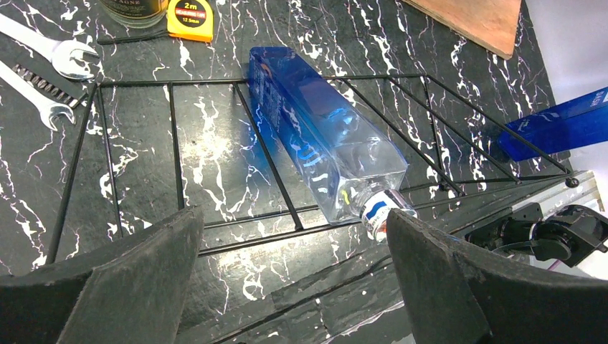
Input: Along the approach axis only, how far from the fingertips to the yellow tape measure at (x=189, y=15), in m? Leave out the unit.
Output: 0.333
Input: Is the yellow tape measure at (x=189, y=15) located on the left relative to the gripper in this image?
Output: Yes.
